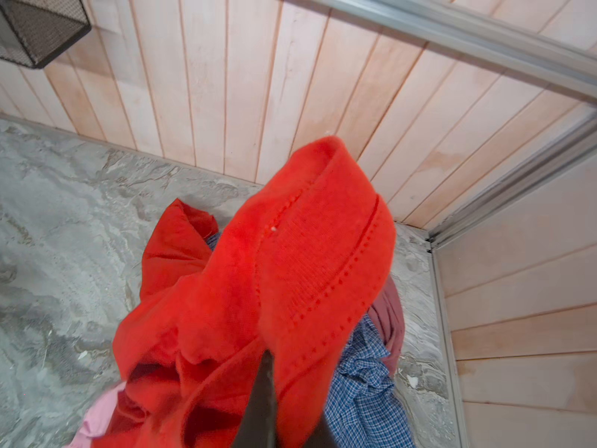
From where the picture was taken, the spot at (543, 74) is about 0.341 m away.
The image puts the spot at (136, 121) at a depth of 0.504 m.
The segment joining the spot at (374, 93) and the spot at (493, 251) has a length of 0.389 m.
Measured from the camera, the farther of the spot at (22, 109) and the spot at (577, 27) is the spot at (22, 109).
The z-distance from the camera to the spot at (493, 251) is 0.536 m.
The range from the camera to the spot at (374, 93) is 0.414 m.
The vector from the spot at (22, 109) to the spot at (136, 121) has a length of 0.267 m.
